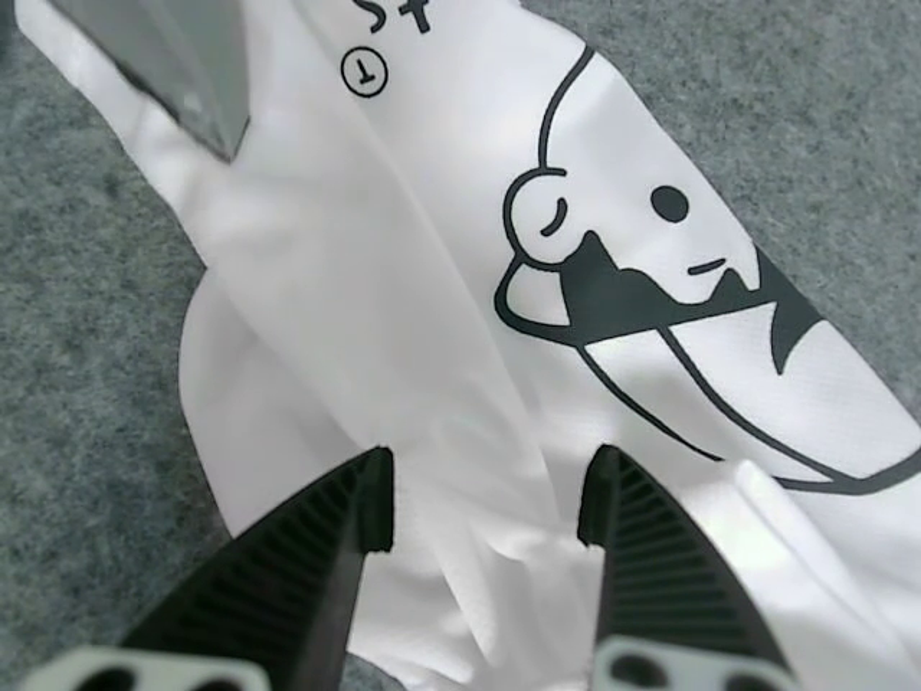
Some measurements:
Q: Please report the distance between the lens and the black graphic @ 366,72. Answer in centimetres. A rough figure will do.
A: Approximately 16 centimetres.
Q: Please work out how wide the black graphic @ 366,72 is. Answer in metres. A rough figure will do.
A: Approximately 0.01 metres.
